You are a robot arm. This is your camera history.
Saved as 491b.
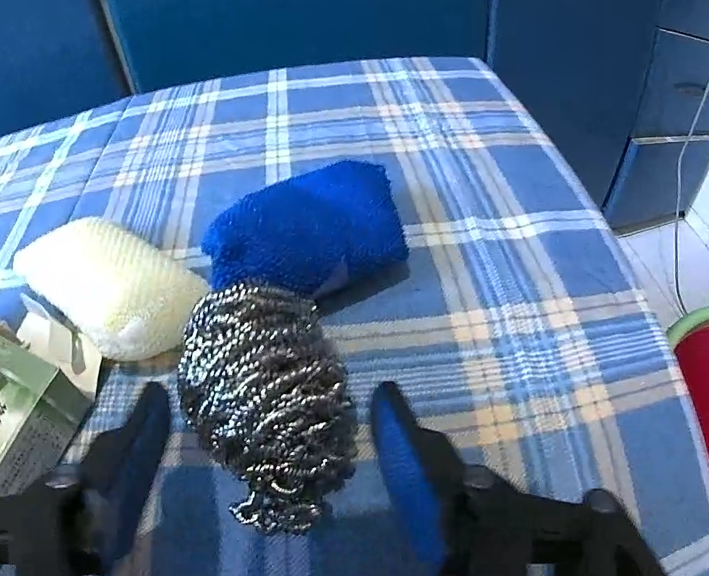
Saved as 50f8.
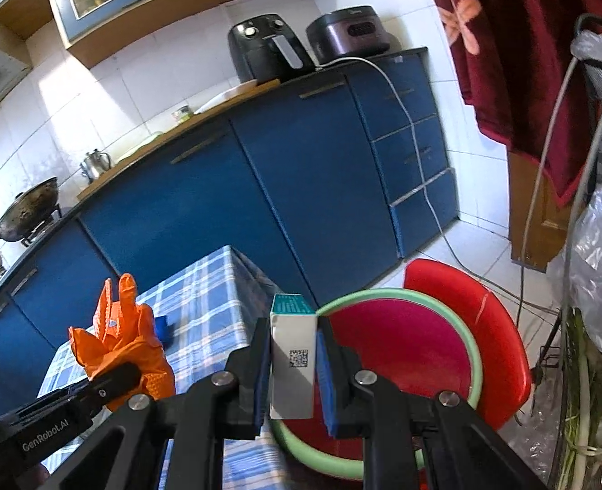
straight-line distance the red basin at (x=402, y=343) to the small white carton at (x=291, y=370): 12.9 inches.
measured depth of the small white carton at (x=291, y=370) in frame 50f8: 4.0 inches.
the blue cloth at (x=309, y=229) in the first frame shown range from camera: 5.8 inches.
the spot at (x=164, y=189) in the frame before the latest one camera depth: 8.3 inches.
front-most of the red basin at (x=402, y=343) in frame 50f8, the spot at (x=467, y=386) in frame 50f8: The spot at (x=467, y=386) in frame 50f8.
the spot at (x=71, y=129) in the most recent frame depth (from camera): 31.0 inches.
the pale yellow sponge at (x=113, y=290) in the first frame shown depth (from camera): 5.5 inches.
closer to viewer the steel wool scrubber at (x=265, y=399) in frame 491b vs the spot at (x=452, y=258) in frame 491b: The steel wool scrubber at (x=265, y=399) in frame 491b.
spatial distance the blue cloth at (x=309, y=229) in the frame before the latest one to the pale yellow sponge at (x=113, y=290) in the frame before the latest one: 2.9 inches.
